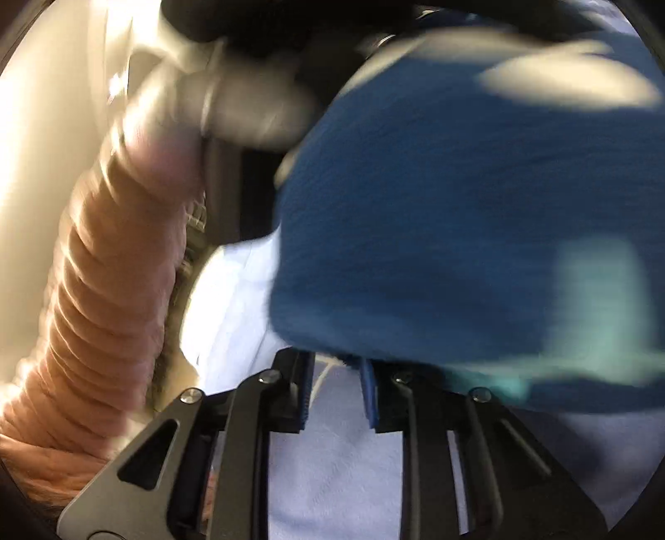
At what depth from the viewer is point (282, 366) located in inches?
3.60

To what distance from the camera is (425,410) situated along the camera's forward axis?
6.2cm

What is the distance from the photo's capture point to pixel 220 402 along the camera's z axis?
71 millimetres

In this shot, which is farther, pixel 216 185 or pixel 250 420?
pixel 216 185

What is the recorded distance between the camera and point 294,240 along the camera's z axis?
77 millimetres

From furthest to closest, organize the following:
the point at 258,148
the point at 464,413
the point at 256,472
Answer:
the point at 258,148 > the point at 464,413 > the point at 256,472

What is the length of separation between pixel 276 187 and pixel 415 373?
0.092m

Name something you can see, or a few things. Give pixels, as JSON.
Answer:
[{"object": "pink ribbed sleeve", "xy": [104, 290]}]

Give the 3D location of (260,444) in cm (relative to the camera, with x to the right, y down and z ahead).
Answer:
(-1.9, 4.8, 5.2)

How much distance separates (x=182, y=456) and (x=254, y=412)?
0.087 ft

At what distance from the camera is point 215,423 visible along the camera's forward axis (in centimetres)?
6.5

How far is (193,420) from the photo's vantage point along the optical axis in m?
0.056

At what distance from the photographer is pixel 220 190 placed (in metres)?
0.097

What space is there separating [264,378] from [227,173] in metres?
0.079

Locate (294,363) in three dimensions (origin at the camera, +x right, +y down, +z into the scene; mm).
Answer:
(-15, 39, 92)

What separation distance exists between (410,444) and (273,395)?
4.7cm

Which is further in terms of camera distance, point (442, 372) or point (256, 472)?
point (442, 372)

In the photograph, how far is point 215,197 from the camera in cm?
10.0
